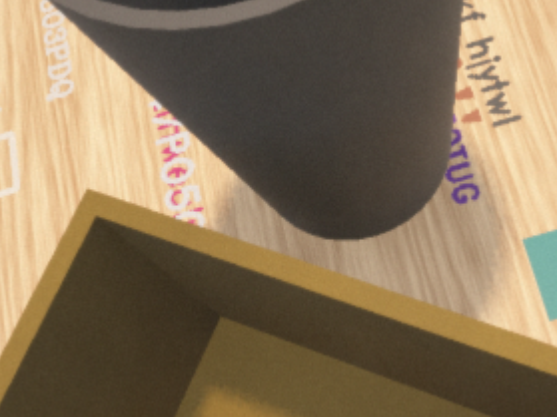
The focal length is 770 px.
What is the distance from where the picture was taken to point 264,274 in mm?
136

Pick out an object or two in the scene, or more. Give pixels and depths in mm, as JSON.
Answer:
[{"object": "cup", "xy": [286, 62], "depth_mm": 123}]

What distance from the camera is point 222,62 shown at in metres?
0.122

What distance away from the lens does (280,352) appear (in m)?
0.200

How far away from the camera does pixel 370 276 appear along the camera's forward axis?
20.5cm

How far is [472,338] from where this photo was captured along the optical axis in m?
0.121

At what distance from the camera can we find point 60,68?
26.4 cm

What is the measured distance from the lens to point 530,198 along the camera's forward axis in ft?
0.661

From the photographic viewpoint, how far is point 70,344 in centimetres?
15.4
